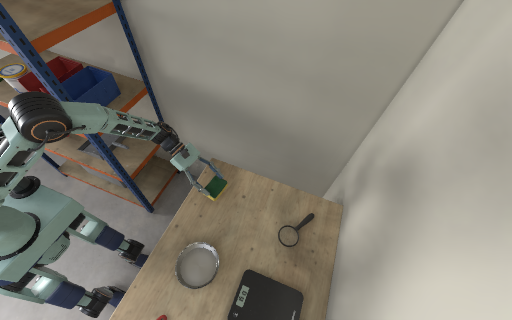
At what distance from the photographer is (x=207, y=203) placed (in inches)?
37.36

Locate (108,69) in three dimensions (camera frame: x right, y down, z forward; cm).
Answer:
(-88.8, -54.5, 134.7)

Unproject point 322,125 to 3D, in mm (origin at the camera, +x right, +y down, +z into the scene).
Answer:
(321, -166, 1079)

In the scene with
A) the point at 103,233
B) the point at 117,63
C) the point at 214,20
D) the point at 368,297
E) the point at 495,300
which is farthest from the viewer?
the point at 117,63

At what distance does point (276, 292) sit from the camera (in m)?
0.762

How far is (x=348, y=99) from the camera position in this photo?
927mm

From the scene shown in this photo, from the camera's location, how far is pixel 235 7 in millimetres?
814

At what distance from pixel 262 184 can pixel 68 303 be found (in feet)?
3.128

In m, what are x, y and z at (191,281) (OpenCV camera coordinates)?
(-0.221, 0.417, 0.768)

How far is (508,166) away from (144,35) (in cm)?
129.9

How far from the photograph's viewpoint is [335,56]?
2.680 feet

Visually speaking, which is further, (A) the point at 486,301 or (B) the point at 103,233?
(B) the point at 103,233

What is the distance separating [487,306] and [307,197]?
2.388ft

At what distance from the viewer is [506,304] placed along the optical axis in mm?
255

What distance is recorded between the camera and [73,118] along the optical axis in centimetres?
53.8

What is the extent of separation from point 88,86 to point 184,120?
52.0 cm

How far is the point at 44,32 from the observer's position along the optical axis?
0.760 m

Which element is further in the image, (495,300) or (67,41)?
(67,41)

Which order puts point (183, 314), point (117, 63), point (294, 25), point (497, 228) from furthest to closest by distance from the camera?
1. point (117, 63)
2. point (294, 25)
3. point (183, 314)
4. point (497, 228)

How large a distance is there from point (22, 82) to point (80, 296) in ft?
3.394

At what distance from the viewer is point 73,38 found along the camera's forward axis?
125.2 centimetres

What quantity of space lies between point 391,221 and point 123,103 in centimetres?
130.0

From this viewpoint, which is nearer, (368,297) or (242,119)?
(368,297)
